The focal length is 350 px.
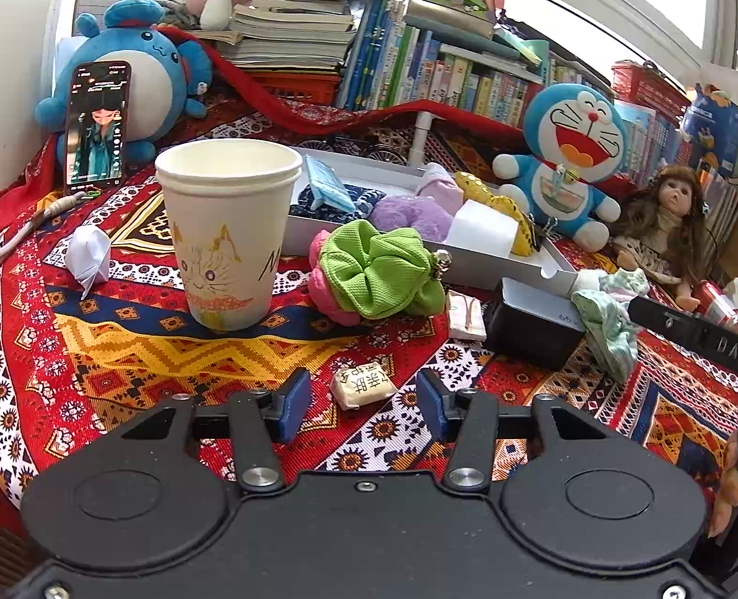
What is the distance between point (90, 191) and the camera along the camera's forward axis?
0.939 feet

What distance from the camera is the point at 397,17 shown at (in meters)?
0.426

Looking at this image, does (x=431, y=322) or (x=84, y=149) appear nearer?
(x=431, y=322)

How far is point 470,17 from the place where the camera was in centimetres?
45.3

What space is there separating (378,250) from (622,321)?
187mm

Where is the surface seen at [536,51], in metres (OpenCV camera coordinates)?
(0.326, -0.473, 0.492)

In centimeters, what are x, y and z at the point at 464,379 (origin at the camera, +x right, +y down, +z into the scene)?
(5.7, 4.8, 20.0)

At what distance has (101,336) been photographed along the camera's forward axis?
0.514 ft

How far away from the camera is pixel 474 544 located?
4.4cm

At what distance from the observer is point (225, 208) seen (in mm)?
143

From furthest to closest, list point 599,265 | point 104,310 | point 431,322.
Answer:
point 599,265, point 431,322, point 104,310

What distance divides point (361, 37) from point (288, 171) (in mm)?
457

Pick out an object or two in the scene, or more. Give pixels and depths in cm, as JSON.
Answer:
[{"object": "small wrapped candy", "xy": [363, 384], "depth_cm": 16.8}, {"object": "black box", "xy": [532, 323], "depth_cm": 21.0}, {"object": "small packet", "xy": [464, 313], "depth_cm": 23.7}, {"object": "paper cup", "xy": [226, 228], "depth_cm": 15.0}, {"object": "grey tray", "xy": [480, 264], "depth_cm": 26.8}, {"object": "phone", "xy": [97, 123], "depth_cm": 27.2}]

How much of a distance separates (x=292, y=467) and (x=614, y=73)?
1001 mm

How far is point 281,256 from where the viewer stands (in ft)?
0.845

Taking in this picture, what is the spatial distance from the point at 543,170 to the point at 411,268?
1.257 ft

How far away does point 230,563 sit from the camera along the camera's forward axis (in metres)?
0.039

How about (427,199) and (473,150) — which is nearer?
(427,199)
